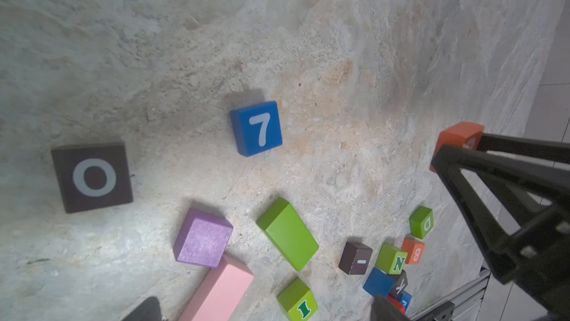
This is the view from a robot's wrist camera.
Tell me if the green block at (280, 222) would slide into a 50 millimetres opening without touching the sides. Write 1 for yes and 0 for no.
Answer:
1
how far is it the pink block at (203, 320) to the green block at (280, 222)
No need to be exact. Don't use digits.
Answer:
eighty-four millimetres
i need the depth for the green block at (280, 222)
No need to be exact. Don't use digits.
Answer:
one hundred seventy-seven millimetres
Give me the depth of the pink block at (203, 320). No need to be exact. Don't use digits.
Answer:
one hundred sixty-two millimetres
